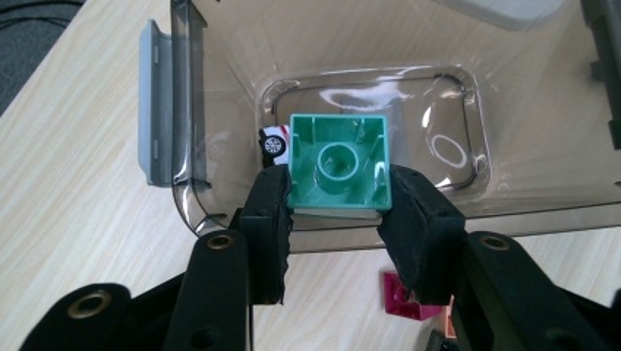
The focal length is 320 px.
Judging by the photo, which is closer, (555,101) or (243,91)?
(243,91)

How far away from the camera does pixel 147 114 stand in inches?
6.37

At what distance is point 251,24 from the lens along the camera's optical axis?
29.9 centimetres

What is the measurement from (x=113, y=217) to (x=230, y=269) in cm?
26.6

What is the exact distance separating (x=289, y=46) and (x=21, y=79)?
1104 millimetres

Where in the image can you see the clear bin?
[220, 110]

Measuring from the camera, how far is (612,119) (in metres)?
0.170

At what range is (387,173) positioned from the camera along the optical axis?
9.9cm

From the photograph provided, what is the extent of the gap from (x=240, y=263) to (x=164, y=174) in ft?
0.383

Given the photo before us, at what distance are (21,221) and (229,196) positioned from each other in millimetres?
230

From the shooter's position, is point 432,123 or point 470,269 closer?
point 470,269

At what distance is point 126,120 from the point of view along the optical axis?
0.949 ft

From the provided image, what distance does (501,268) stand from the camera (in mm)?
62

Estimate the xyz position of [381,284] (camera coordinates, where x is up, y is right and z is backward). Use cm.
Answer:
(-8.9, 5.8, -26.1)

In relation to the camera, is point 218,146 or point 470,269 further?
point 218,146

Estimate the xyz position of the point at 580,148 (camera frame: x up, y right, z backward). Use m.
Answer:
(0.024, 0.234, -0.272)

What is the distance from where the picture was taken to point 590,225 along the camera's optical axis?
0.451ft

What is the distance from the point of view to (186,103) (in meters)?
0.157
